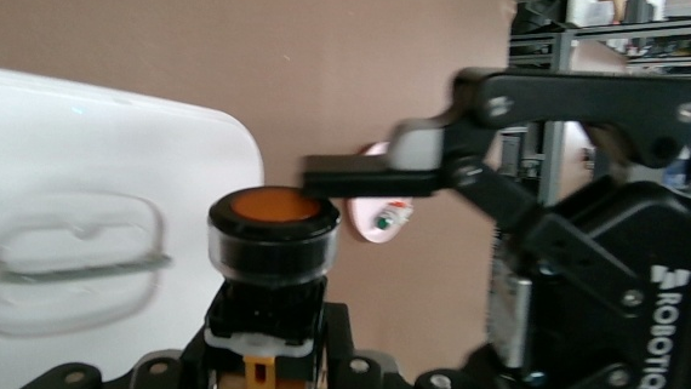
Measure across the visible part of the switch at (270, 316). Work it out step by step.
Real size: about 2.9 cm
Edges: (207, 312), (323, 321)
Size in pixels = sqrt((323 - 207)^2 + (321 - 312)^2) = 116 px
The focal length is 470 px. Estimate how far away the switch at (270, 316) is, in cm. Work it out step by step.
Distance = focal length * real size / size in pixels = 470 * 2.9 / 116 = 11.8 cm
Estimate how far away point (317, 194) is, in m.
0.134
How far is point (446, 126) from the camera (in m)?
0.136
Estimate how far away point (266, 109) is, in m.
0.644
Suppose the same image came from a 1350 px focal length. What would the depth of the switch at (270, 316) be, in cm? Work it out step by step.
Distance = focal length * real size / size in pixels = 1350 * 2.9 / 116 = 33.8 cm
